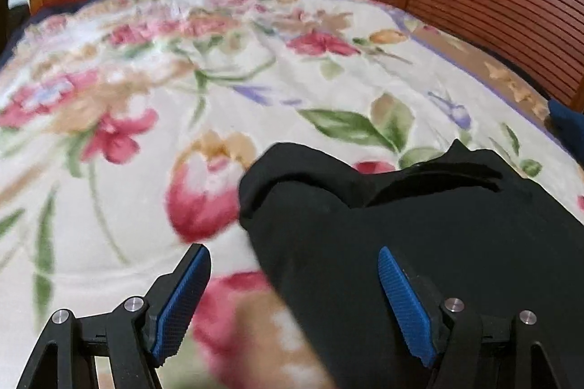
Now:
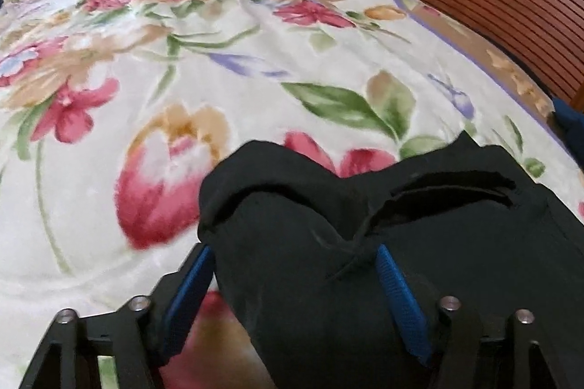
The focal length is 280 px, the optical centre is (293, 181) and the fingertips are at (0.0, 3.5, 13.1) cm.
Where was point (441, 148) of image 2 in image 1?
[436, 157]
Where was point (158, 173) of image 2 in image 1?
[201, 186]
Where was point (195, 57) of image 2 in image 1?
[221, 90]
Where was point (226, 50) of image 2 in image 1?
[248, 82]
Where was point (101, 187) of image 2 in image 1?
[153, 198]
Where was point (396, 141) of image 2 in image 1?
[396, 153]
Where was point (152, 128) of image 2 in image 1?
[192, 151]
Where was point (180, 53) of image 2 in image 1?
[208, 86]
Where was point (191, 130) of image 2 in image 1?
[225, 151]
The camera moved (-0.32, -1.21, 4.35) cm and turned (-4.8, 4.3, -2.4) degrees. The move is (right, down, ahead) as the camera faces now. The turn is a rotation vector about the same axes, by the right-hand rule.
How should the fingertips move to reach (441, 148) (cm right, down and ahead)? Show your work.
Match in image 1: (436, 157)
Lens distortion: large, but it has little effect on this depth
Corrected for the turn = (436, 157) rotated by (4.8, -4.3, 2.4) degrees = (413, 140)
Parallax in x = 413 − 441 = -28 px
Pixels from centre = 413 − 293 = 120 px
Depth = (focal length × move right − pixels from centre × move ahead) / parallax = (280 × (-0.32) − 120 × 4.35) / (-28) = (-89.6 − 522) / (-28) = -611.6 / (-28) = 21.8 cm
Right of the camera ≈ 12.8 cm
Down from the camera ≈ -2.8 cm
From the fingertips = (right, down, depth) − fingertips = (12.8, -2.8, 21.8) − (0.0, 3.5, 13.1) = (12.8, -6.3, 8.7) cm
Is that point where the fingertips would close? no
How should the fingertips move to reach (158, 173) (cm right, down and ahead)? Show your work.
Match in image 1: (201, 186)
Lens distortion: too large to triangulate
Depth by eye ≈ 15.8 cm
Right of the camera ≈ -8.3 cm
Down from the camera ≈ -0.4 cm
From the fingertips = (right, down, depth) − fingertips = (-8.3, -0.4, 15.8) − (0.0, 3.5, 13.1) = (-8.3, -3.9, 2.7) cm
Is that point where the fingertips would close? no
